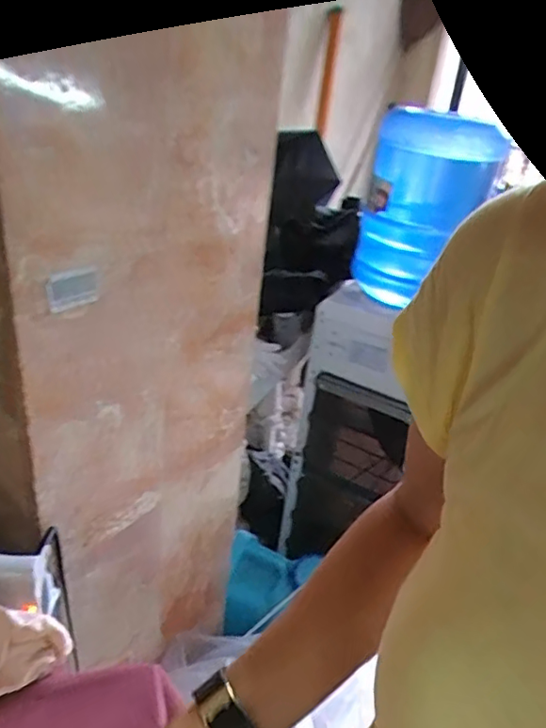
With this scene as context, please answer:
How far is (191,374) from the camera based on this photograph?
80.2cm

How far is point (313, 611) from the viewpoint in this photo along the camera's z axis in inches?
16.36

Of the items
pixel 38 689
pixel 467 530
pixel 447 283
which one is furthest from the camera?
pixel 38 689

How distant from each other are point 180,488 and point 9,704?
0.403 m

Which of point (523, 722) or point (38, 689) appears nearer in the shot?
point (523, 722)

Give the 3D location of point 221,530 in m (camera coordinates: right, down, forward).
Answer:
(-0.096, 0.312, 1.060)

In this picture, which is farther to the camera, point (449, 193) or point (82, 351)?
point (449, 193)

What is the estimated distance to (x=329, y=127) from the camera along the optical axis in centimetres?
253.1

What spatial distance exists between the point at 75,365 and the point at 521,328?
1.687 feet

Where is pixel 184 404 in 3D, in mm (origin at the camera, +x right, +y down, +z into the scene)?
(-126, 59, 810)

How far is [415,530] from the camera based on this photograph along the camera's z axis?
426mm

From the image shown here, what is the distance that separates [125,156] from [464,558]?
1.661ft

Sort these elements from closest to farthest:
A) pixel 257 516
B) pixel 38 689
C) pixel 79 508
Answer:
pixel 38 689 < pixel 79 508 < pixel 257 516

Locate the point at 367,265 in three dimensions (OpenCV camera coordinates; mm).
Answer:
(202, -210, 1203)

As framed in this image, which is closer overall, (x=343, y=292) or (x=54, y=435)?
(x=54, y=435)

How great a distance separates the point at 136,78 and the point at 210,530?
2.465 ft

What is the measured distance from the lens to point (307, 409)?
140.2cm

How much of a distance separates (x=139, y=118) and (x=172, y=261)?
0.173 m

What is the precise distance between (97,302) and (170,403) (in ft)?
0.710

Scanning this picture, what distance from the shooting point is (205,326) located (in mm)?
788

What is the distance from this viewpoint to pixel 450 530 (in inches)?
9.66

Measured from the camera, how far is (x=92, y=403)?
0.664m

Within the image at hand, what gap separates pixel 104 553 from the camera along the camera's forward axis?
0.784 meters
